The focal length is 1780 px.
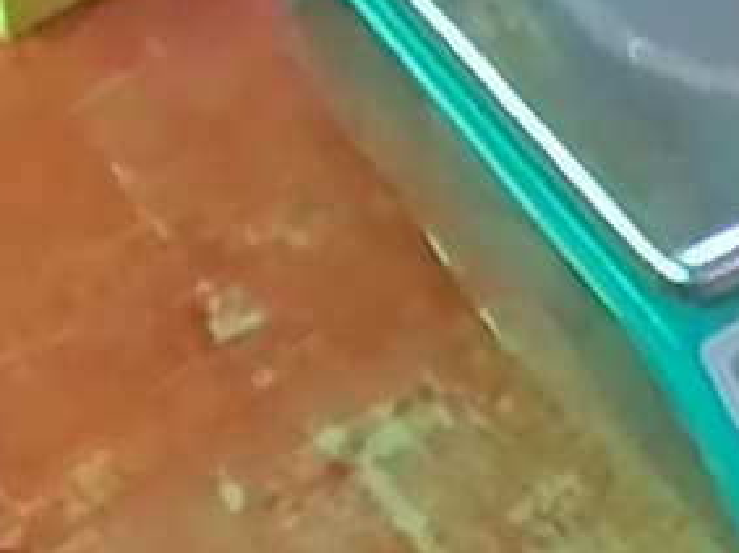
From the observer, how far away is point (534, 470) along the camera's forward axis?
571 mm

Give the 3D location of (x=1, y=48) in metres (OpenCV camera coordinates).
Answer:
(-0.139, -0.087, 0.693)

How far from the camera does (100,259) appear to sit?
2.064 ft

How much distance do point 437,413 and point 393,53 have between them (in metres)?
0.119

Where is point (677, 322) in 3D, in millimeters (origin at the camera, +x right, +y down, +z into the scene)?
(87, 13, 499)

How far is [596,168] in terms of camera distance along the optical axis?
0.512 m

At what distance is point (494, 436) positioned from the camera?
58.0 cm

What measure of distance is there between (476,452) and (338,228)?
10.4cm

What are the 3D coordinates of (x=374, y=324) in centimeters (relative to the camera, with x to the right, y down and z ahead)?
(0.2, 1.6, 60.9)

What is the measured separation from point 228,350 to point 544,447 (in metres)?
0.111

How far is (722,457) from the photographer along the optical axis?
1.654 ft

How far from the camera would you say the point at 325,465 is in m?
0.575

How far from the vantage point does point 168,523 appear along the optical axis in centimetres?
56.5

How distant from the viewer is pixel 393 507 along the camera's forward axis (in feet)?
1.854

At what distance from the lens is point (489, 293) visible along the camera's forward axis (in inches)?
23.03
